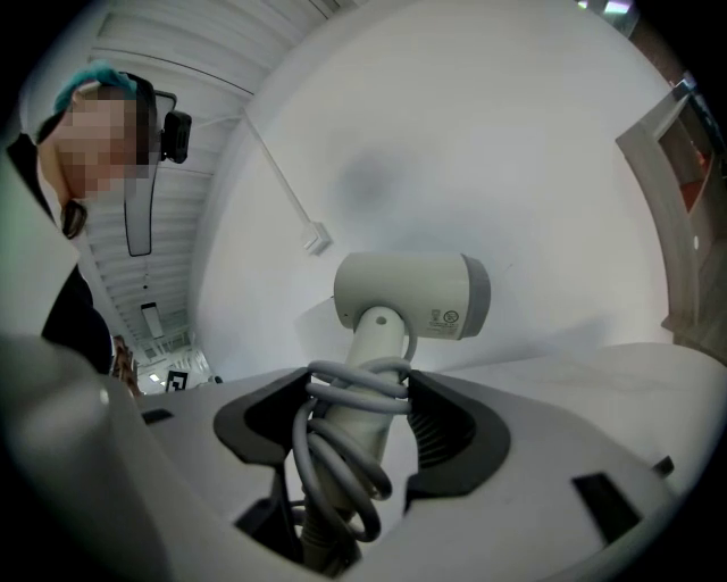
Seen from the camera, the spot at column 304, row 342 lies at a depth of 44 cm.
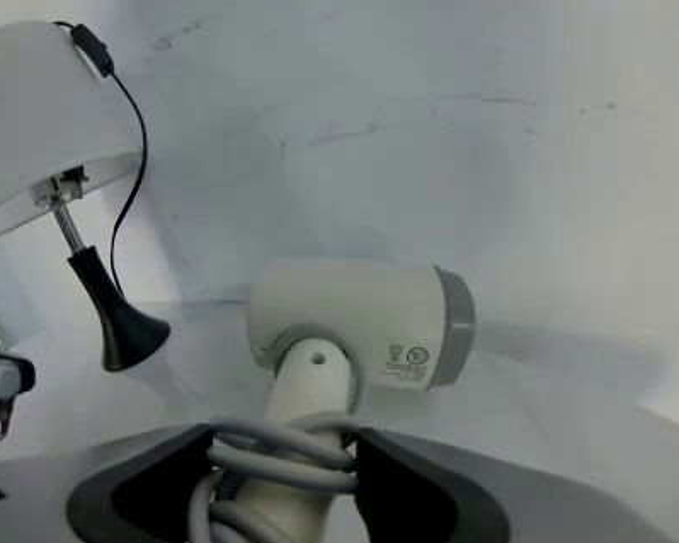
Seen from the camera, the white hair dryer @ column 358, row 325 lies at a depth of 11 cm.
